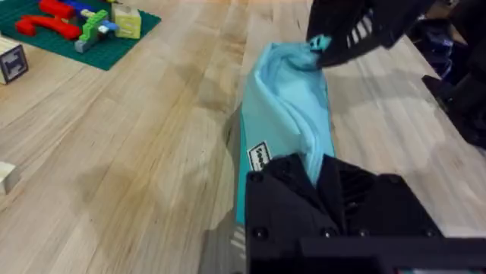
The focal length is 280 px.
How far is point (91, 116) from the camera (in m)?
0.26
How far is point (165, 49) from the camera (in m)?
0.37
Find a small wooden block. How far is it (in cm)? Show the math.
Pixel: (14, 61)
Edge pixels: (14, 40), (14, 79)
Span in the image = 79 - 40 = 39 px
Actual span ≈ 3.5 cm
Distance = focal length · actual span / span in the image = 280 · 3.5 / 39 = 25.1 cm
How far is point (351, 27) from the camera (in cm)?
23.6
